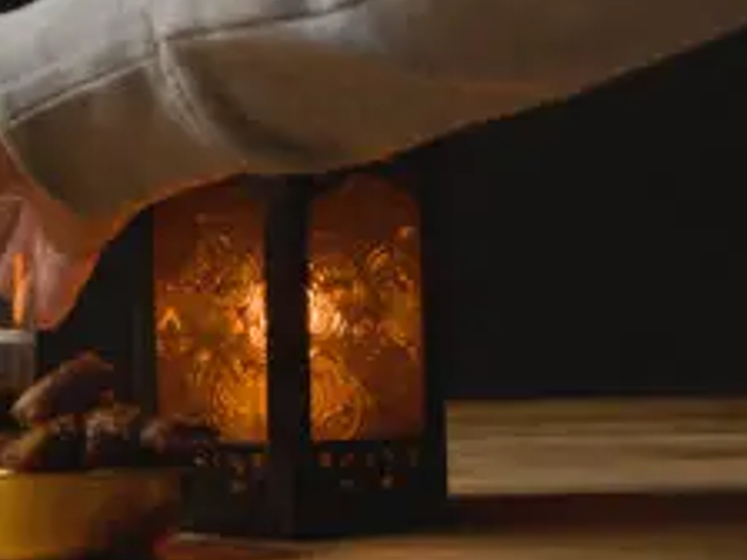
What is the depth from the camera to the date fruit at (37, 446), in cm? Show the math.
Edges: (2, 454), (84, 453)
Actual size parallel to the image plane: about 3.2 cm
Apparent size = sqrt((84 - 2)^2 + (454 - 453)^2) = 82 px
Focal length: about 4240 px
Depth = focal length * actual size / apparent size = 4240 * 3.2 / 82 = 165.5 cm
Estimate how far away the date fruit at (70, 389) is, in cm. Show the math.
Edges: (14, 414), (114, 369)
Actual size parallel to the image plane: about 4.3 cm
Apparent size = sqrt((114 - 14)^2 + (414 - 369)^2) = 110 px
Depth = focal length * actual size / apparent size = 4240 * 4.3 / 110 = 165.7 cm
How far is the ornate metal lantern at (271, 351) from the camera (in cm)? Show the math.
Edges: (291, 176), (291, 538)
Actual size parallel to the image plane: about 15.0 cm
Apparent size = 538 - 176 = 362 px
Depth = focal length * actual size / apparent size = 4240 * 15.0 / 362 = 175.7 cm
